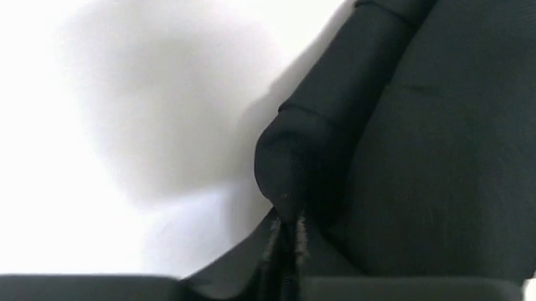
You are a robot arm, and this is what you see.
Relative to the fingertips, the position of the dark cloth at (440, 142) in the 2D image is higher.
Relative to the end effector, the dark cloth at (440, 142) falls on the right.
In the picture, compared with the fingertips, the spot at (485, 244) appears lower.
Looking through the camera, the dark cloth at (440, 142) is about 14.5cm away.
